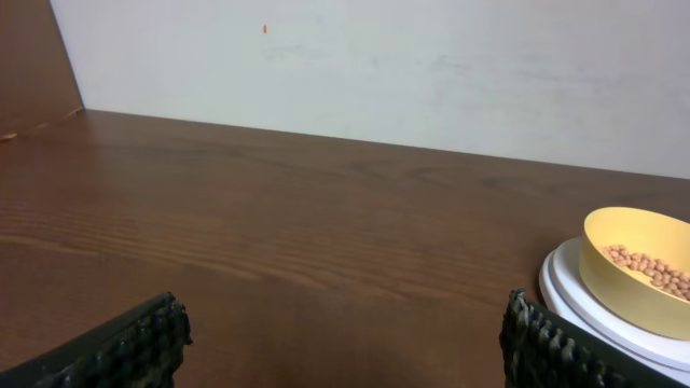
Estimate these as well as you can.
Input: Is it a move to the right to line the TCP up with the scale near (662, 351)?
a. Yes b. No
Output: a.
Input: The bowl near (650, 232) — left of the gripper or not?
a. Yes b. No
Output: b.
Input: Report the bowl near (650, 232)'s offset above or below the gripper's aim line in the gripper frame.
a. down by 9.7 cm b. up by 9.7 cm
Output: a.
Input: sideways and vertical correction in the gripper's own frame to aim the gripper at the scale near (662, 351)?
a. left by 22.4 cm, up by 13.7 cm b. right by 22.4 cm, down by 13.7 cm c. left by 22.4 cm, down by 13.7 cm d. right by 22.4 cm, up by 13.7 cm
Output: b.
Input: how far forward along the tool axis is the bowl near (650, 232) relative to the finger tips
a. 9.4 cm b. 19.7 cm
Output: b.
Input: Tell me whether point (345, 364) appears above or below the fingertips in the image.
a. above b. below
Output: b.
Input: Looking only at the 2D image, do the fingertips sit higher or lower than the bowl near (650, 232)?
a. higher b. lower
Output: b.
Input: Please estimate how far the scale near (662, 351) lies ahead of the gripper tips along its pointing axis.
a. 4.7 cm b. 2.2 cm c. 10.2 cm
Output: c.
